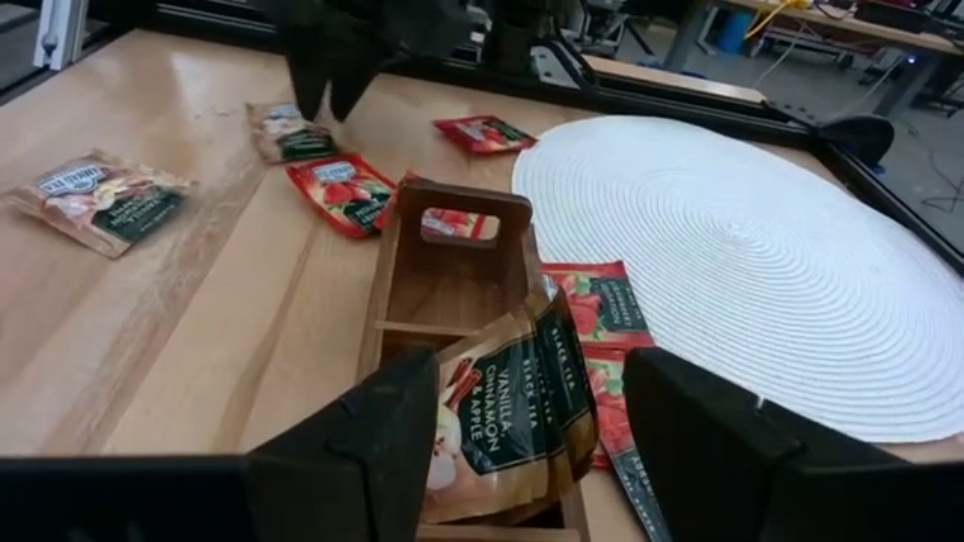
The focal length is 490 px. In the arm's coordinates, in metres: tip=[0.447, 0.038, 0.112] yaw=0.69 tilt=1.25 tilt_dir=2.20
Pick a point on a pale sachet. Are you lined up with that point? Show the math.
Pale sachet: at (512, 407)
Going straight down, the gripper lands at: (485, 485)
Error right in the image: about 0.007 m
Error up in the image: about 0.021 m
Image right, in the arm's axes = (cos(yaw), sin(yaw)) = (cos(0.69), sin(0.69)) = (0.771, 0.637)
Image up, in the arm's axes = (-sin(yaw), cos(yaw)) = (-0.637, 0.771)
Move = error right * image right + error up * image up = 0.007 * (0.771, 0.637) + 0.021 * (-0.637, 0.771) = (-0.008, 0.021) m
New position = tip + move = (0.447, 0.038) + (-0.008, 0.021) = (0.439, 0.059) m
Length of the move = sqrt((-0.008)^2 + 0.021^2) = 0.022 m
Lined up (within 0.02 m)? 0.022 >= 0.02, so no
